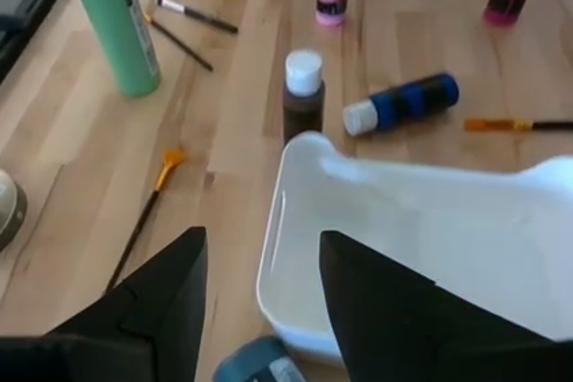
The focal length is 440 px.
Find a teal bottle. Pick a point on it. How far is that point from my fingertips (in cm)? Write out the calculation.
Where the fingertips would meet: pixel (264, 246), depth ≈ 11.0 cm
Teal bottle: pixel (261, 381), depth ≈ 24.6 cm
Ahead = object depth - fingertip depth = 24.6 - 11.0 = 13.6 cm
Right of the fingertips ≈ 1.1 cm
Down from the fingertips ≈ 9.9 cm
Straight-line distance = sqrt(ahead^2 + right^2 + down^2) = sqrt(13.6^2 + 1.1^2 + 9.9^2) = 16.9 cm
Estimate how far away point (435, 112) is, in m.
0.393
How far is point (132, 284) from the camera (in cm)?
7.5
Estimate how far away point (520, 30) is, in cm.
45.5
